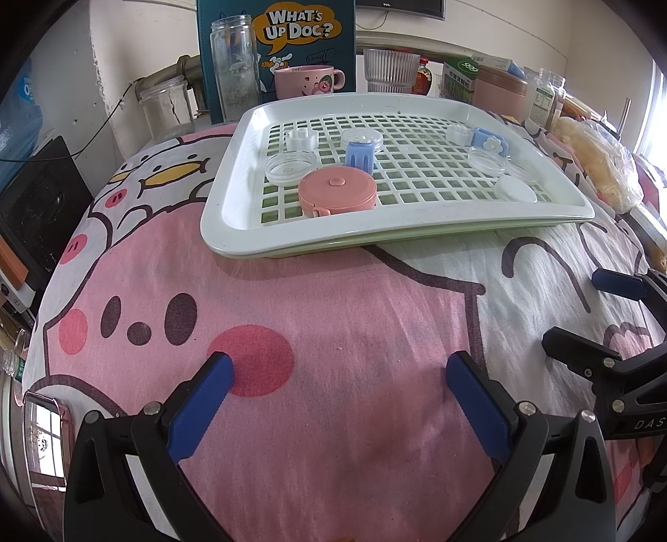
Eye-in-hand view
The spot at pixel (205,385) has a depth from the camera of 8 cm.
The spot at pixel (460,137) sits 22 cm from the camera.
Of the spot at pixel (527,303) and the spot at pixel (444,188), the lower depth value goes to the spot at pixel (527,303).
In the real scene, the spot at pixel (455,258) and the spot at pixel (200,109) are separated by 54 cm, point to point.
